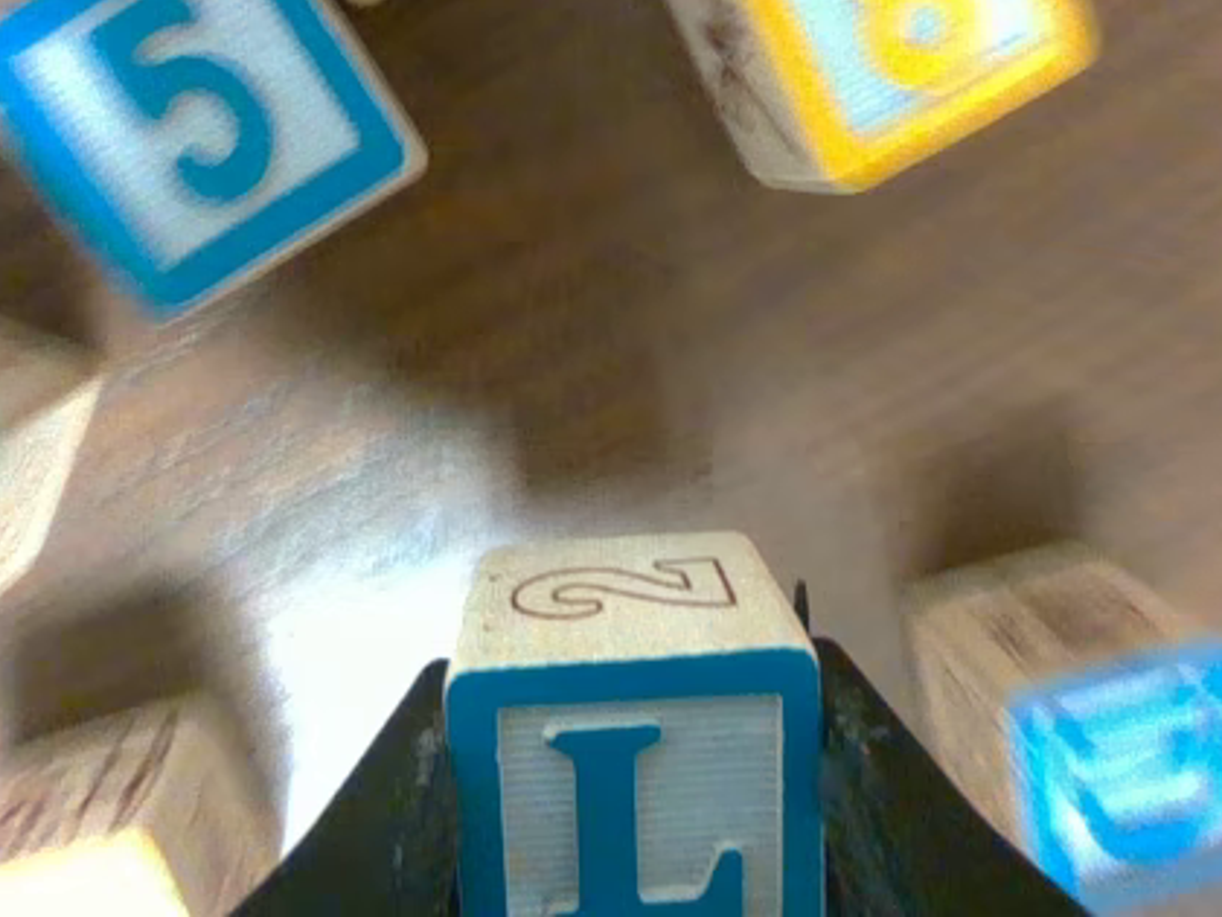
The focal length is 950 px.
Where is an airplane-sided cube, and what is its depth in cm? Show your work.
Pixel: (635, 668)
Edges: (449, 724), (819, 724)
Apparent size = 819 - 449 = 370 px
Real size: about 2.9 cm
Distance from the camera = focal length * real size / apparent size = 950 * 2.9 / 370 = 7.4 cm
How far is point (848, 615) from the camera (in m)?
0.144
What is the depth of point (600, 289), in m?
0.128
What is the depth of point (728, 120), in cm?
12.2
